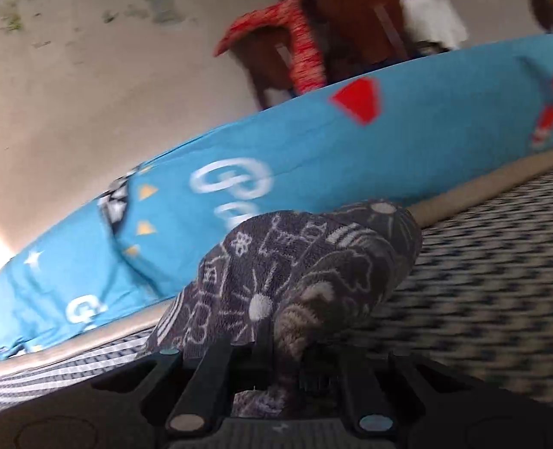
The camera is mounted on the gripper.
**Question:** What's the spatial distance between pixel 544,356 and the bright blue sheet near 321,157? A rough figure will do.
**Answer:** About 29 cm.

**Question:** how far the pale wall near 63,62 from the red patterned cloth near 300,41
A rough figure will do.
**Answer:** About 83 cm.

**Question:** Is it the case that the red patterned cloth near 300,41 is closer to the camera than the bright blue sheet near 321,157? Return a boolean.
**Answer:** False

**Question:** What distance separates pixel 475,311 from pixel 143,193? A rough figure will do.
**Answer:** About 38 cm.

